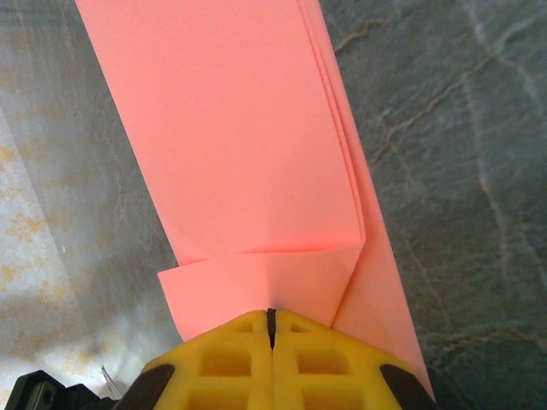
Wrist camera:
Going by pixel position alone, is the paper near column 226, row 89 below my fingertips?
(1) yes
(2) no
(2) no
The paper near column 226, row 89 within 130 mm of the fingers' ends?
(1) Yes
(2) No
(1) Yes
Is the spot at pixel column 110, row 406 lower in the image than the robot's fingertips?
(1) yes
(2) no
(1) yes
